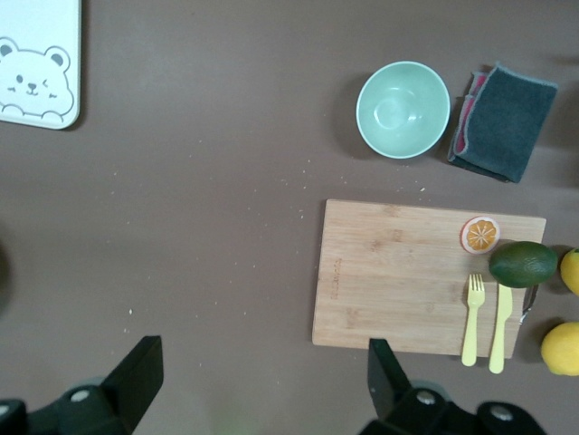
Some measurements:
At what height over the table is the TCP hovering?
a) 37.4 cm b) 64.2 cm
a)
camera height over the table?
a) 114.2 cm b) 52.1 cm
b)
